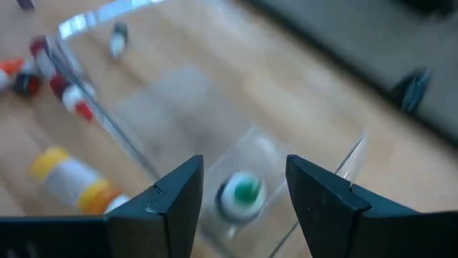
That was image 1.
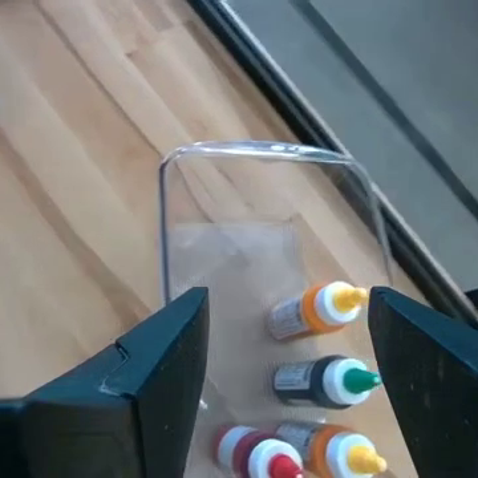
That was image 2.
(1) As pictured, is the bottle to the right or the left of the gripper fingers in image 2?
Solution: right
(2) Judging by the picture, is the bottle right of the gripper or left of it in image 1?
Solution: left
